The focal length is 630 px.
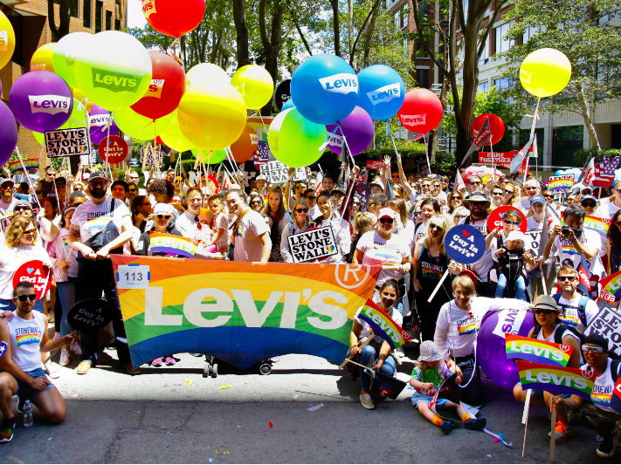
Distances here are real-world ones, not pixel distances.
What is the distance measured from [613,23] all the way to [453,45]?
1796 centimetres

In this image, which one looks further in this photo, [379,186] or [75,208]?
[379,186]

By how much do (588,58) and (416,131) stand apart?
22.7 metres

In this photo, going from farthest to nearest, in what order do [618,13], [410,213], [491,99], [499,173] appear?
[491,99]
[618,13]
[499,173]
[410,213]

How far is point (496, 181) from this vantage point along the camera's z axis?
11.4 meters

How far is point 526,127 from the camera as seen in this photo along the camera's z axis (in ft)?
161

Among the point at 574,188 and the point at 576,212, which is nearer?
the point at 576,212

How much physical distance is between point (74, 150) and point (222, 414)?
434 cm

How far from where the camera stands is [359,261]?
6.78 meters

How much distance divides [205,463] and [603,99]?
3170cm

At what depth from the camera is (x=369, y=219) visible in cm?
746

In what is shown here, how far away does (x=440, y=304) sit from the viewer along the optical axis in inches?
262

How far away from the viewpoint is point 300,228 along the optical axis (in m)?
7.36

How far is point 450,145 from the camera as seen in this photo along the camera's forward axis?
5134 cm

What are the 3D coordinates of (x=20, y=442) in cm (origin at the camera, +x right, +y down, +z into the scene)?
(-211, 153, 452)

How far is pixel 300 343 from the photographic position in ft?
19.7

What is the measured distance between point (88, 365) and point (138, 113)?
3.68 metres

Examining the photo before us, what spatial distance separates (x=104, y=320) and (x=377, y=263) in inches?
112

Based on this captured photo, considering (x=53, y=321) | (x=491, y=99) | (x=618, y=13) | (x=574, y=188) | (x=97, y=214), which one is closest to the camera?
(x=97, y=214)

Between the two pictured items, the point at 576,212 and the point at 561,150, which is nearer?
the point at 576,212

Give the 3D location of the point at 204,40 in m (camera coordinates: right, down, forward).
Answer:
(-5.48, -9.96, 32.62)

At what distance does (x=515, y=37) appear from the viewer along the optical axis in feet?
107

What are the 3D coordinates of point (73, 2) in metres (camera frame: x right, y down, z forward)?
(-12.68, -12.36, 33.45)
